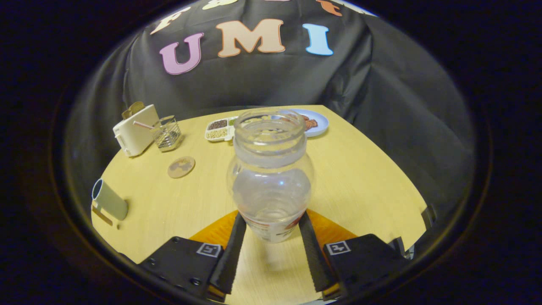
**Question:** Need depth of the point at x=326, y=58 from the camera.
A) 30.2 inches B) 14.7 inches C) 21.0 inches
**Answer:** C

**Question:** Looking at this photo, what's the depth of the point at x=352, y=117?
A) 18.8 inches B) 32.1 inches
**Answer:** B

**Question:** How far off is the point at x=288, y=256 from whoever took this picture?
A) 3.9 inches B) 6.1 inches C) 2.5 inches D) 9.5 inches
**Answer:** B

**Question:** Is it the case that the point at x=340, y=176 lies farther from the camera than the point at x=267, y=69?
A) Yes B) No
**Answer:** B

